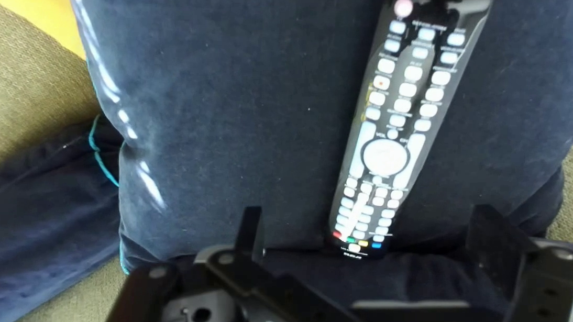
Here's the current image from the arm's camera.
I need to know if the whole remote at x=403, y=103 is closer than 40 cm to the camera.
yes
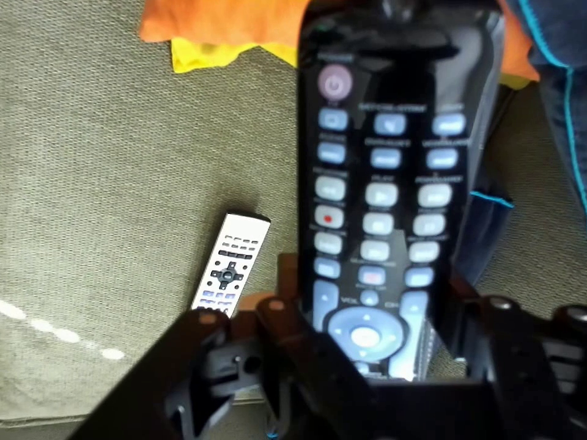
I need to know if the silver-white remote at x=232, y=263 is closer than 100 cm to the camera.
yes
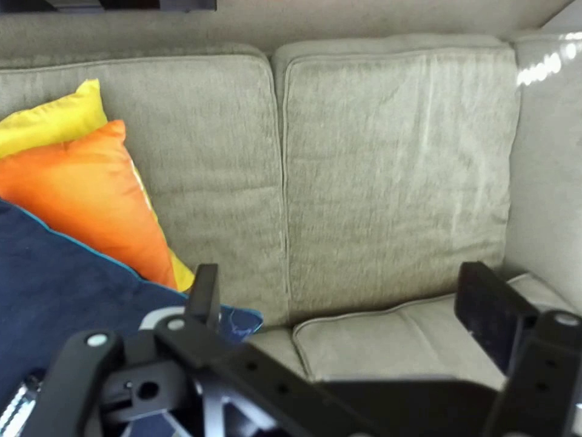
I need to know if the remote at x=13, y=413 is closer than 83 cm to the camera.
yes
